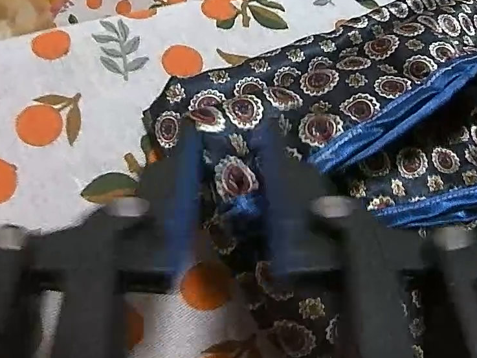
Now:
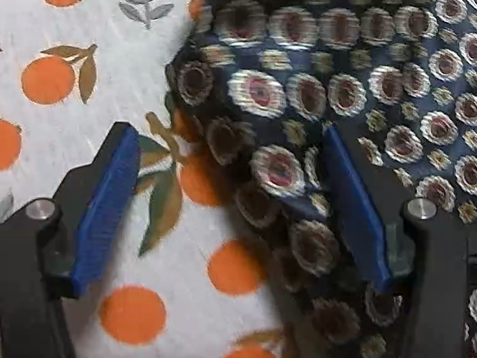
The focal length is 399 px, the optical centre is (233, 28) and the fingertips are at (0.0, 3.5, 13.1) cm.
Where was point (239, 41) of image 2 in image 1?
[211, 90]
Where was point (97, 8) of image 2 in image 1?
[81, 61]
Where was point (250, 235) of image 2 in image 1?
[216, 261]
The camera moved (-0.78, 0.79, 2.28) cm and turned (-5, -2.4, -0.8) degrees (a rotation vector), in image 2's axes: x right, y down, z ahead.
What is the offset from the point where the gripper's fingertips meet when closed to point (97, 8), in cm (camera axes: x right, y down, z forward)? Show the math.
Same point in image 1: (81, 61)
Lens distortion: too large to triangulate
Depth ≈ 16.8 cm
Right of the camera ≈ -6.0 cm
Down from the camera ≈ -0.9 cm
Offset = (right, down, depth) - fingertips = (-6.0, -0.9, 16.8) - (0.0, 3.5, 13.1) = (-6.0, -4.4, 3.7) cm
Between the fingers? no
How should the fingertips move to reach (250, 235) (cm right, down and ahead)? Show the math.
Same point in image 1: (216, 261)
Lens distortion: too large to triangulate
Depth ≈ 12.7 cm
Right of the camera ≈ 0.6 cm
Down from the camera ≈ 7.3 cm
Offset = (right, down, depth) - fingertips = (0.6, 7.3, 12.7) - (0.0, 3.5, 13.1) = (0.6, 3.8, -0.4) cm
Between the fingers? no
